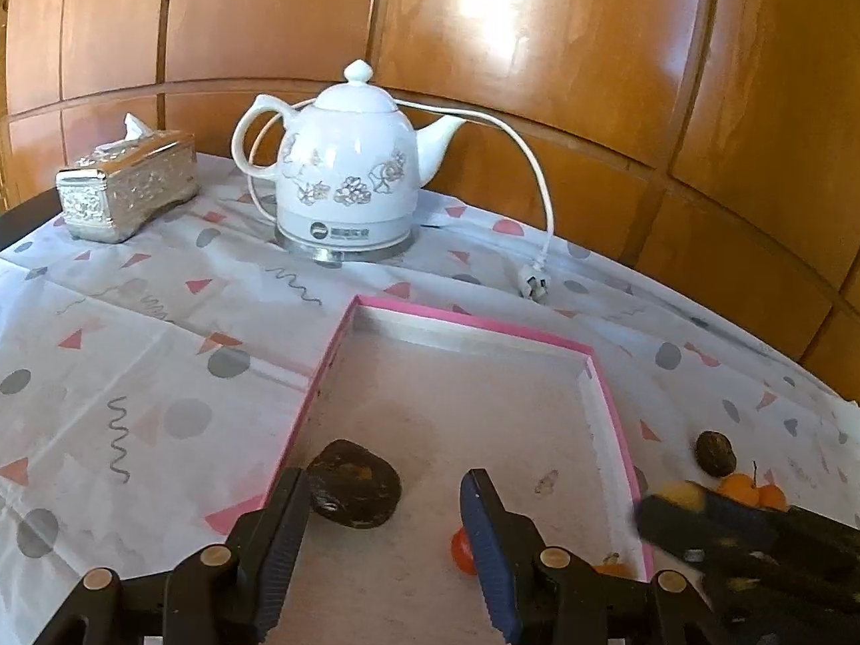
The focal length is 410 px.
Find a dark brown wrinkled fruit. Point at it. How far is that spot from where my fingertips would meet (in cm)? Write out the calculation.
Where the fingertips would meet: at (382, 475), depth ≈ 13.1 cm
Dark brown wrinkled fruit: at (354, 486), depth ≈ 17.9 cm
Forward = object depth - fingertip depth = 17.9 - 13.1 = 4.8 cm
Right of the fingertips ≈ -1.2 cm
Down from the fingertips ≈ 1.8 cm
Straight-line distance = √(forward² + right² + down²) = √(4.8² + (-1.2)² + 1.8²) = 5.3 cm
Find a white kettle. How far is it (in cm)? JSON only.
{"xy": [351, 170], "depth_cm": 33.5}
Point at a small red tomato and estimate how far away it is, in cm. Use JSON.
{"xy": [458, 556], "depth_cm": 17.0}
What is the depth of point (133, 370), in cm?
25.2
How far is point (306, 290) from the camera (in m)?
0.331
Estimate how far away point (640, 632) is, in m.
0.058
